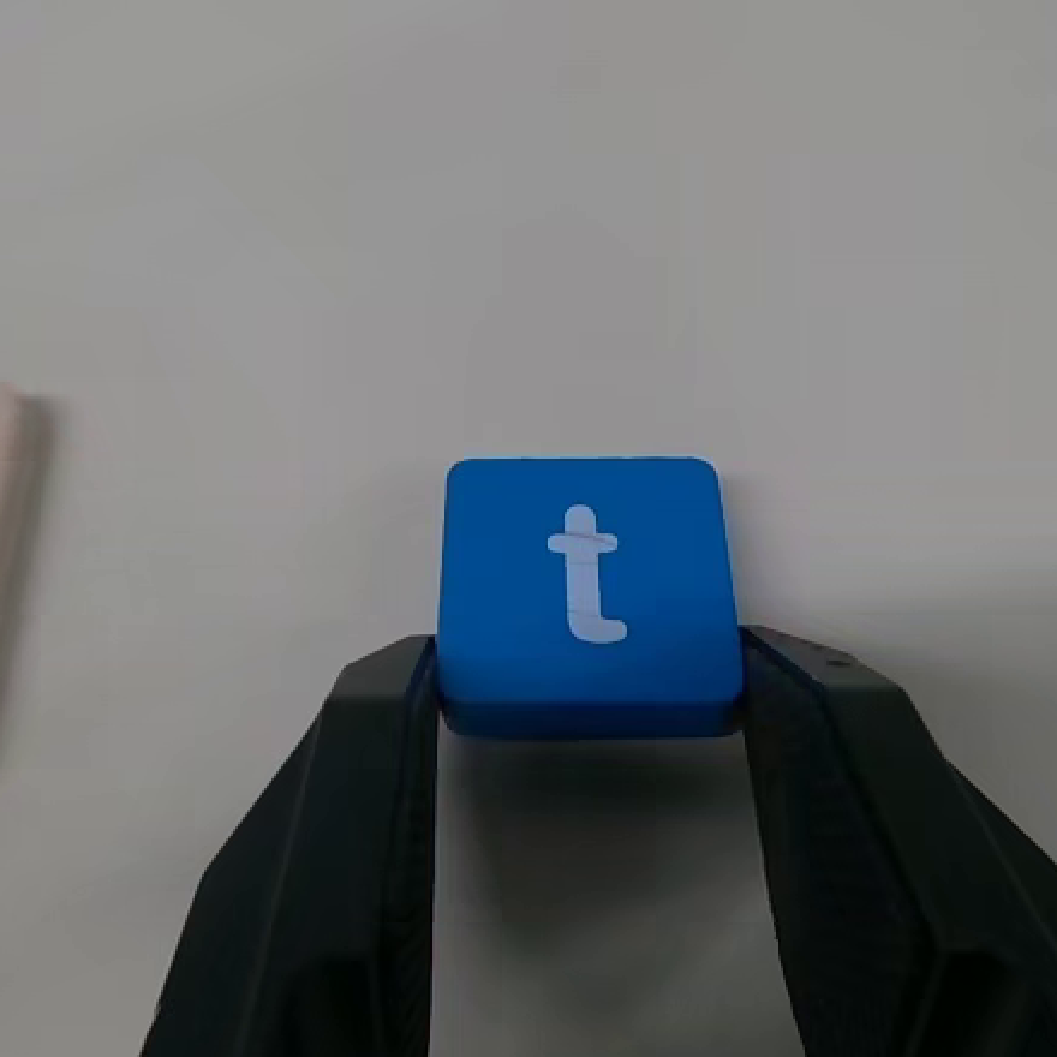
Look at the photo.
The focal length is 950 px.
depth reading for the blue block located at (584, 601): 3.9 in
